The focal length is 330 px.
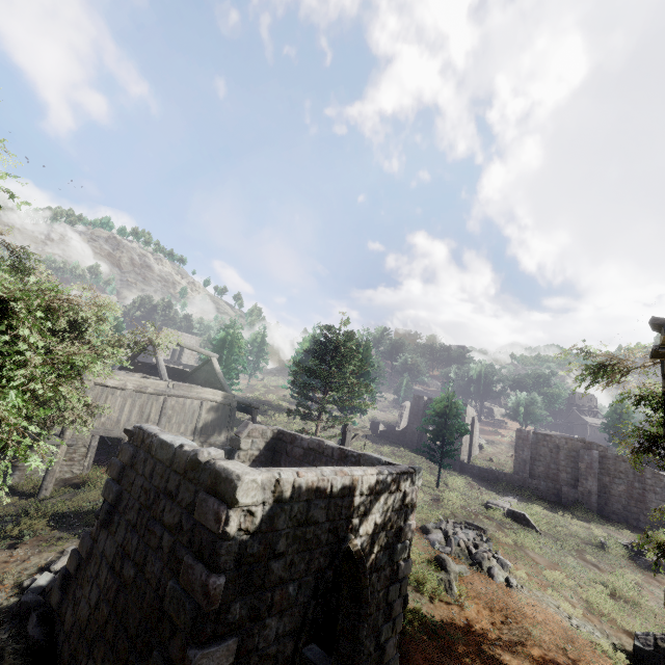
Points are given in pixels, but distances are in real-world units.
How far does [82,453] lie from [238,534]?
55.6 ft

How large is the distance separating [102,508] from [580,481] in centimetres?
3534

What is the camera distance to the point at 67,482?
15812mm

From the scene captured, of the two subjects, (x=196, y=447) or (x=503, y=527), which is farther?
(x=503, y=527)

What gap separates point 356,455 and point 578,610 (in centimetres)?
1284

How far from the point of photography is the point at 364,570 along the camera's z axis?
690 cm

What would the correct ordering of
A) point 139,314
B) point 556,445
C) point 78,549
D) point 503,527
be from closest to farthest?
1. point 78,549
2. point 503,527
3. point 556,445
4. point 139,314

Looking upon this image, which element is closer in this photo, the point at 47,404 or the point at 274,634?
the point at 274,634

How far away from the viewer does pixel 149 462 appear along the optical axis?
6426 millimetres

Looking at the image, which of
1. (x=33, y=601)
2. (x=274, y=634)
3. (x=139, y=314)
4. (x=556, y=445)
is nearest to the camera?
(x=274, y=634)

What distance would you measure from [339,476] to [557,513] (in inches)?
1171

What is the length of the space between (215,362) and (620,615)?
2664 centimetres

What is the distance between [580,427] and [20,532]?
287 feet

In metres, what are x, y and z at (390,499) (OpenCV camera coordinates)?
(1.35, 3.91, 7.80)

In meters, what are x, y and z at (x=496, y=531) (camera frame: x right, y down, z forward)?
(9.68, 11.77, 19.67)

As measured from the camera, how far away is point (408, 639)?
9305mm

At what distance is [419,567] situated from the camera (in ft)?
43.3

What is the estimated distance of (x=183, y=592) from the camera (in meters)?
4.66

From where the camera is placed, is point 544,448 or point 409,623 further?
point 544,448

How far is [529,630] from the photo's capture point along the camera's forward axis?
11.1 m

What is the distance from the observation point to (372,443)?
35.9m

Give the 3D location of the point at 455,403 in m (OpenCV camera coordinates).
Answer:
(9.73, 5.62, 26.27)

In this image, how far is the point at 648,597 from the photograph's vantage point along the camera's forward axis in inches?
624
